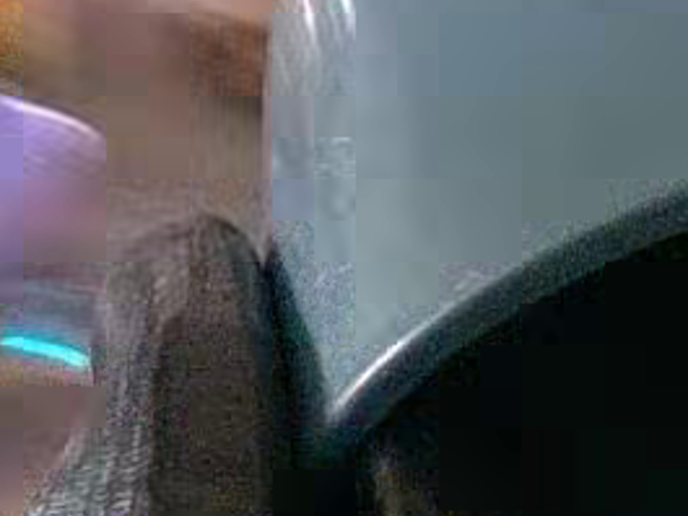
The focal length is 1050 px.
**Question:** Depth estimate for pixel column 351, row 470, please.
**Answer:** 6.0 centimetres

**Question:** how about the blue-grey bowl at column 606, row 143, is it farther than 3 centimetres from the camera
Yes or no?
**Answer:** Yes

**Question:** how far is the blue-grey bowl at column 606, row 143 from pixel column 354, row 71 in real life
**Answer:** 2.3 centimetres

**Question:** Tell me the distance between pixel column 356, row 79 and pixel column 284, row 403.
**Answer:** 2.5 centimetres

**Question:** Find the distance between pixel column 614, row 226 and the camera.
**Answer:** 5.4 centimetres

**Question:** At what distance from the camera does pixel column 354, row 71 appear?
**Answer:** 7.5 centimetres

**Question:** What's the distance from my viewpoint to pixel column 356, row 79?
**Answer:** 7.4 centimetres

**Question:** Based on this photo, what's the distance between pixel column 614, row 226 and pixel column 206, row 465?
**Answer:** 2.4 centimetres

